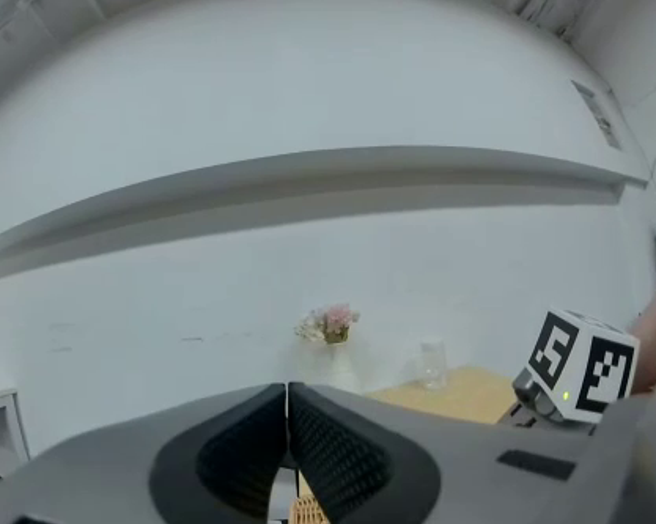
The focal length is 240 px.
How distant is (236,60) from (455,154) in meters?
0.866

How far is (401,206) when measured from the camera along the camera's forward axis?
0.837 m

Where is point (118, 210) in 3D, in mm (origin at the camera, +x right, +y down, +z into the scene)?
(-763, -205, 660)

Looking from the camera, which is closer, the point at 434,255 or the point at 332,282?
the point at 332,282

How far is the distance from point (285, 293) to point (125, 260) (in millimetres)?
602

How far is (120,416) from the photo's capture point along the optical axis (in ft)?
1.782

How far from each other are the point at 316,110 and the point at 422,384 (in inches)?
36.17

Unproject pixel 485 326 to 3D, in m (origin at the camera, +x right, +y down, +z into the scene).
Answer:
(0.585, 0.229, 0.808)

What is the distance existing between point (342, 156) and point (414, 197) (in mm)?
319

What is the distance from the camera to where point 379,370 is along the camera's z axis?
72.2 cm

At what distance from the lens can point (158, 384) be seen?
0.598 meters

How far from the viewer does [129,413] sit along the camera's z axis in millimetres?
554

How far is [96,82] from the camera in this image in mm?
613

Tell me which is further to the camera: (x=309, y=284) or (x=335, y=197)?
(x=335, y=197)

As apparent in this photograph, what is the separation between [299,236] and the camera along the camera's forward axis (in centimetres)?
76.4

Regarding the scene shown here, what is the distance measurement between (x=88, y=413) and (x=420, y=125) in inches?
62.38

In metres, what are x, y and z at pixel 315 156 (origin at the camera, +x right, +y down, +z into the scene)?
(-0.030, -0.314, 0.676)

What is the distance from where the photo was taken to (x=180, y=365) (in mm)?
625

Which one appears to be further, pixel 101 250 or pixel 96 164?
pixel 101 250

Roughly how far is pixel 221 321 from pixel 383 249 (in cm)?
57.7

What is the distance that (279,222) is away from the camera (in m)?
0.763
